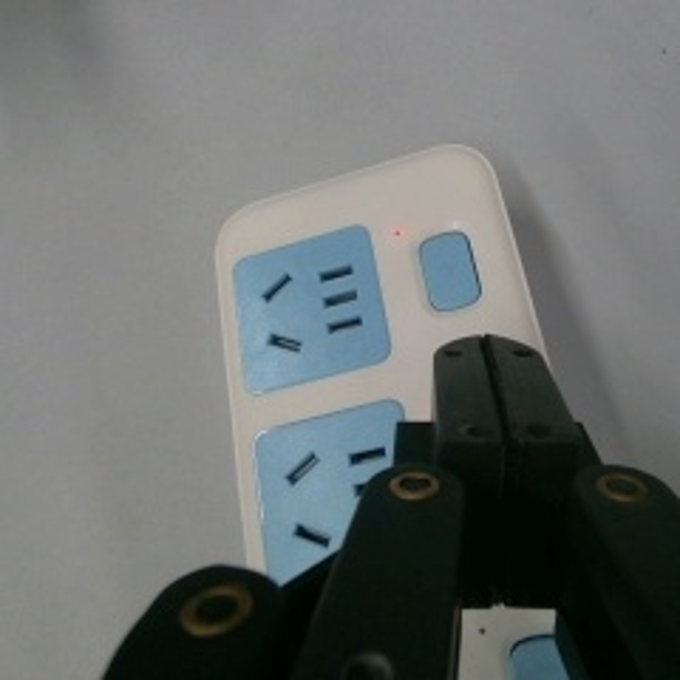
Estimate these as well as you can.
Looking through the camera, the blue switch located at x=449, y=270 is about 13.5 cm away.
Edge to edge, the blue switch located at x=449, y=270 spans 1.2 cm.
